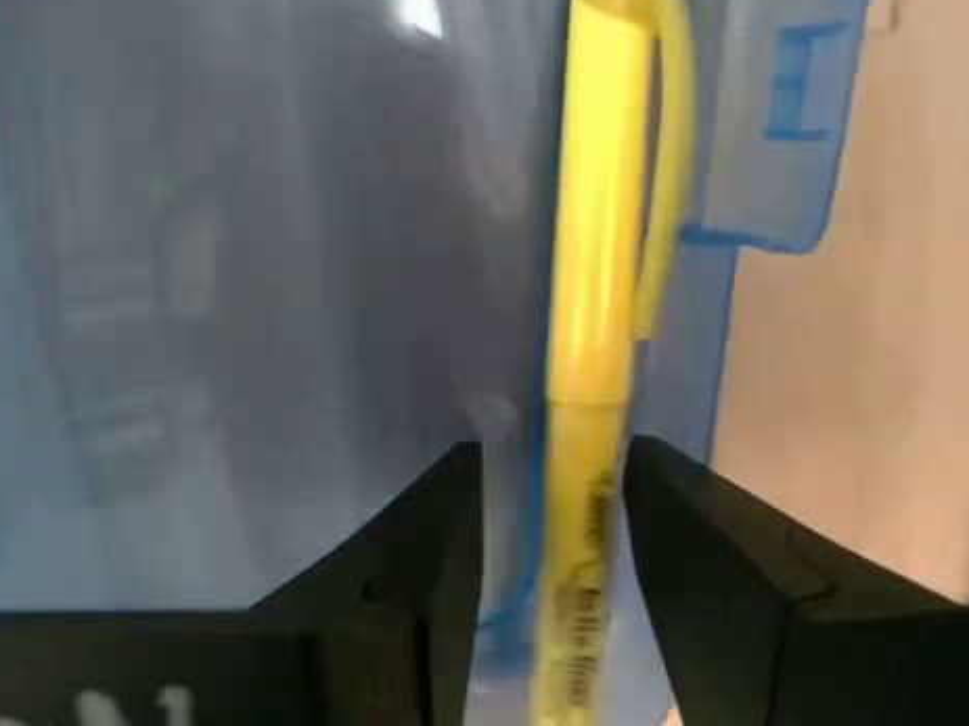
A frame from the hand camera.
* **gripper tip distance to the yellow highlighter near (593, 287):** 0.031 metres
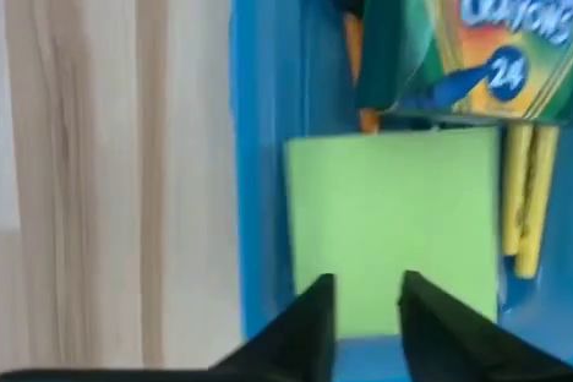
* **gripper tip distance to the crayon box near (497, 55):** 0.076 metres
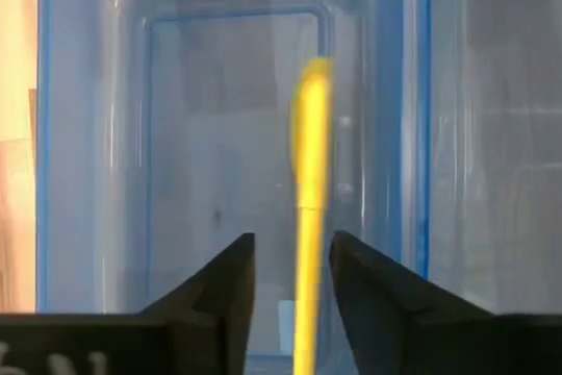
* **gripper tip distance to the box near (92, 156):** 0.120 metres
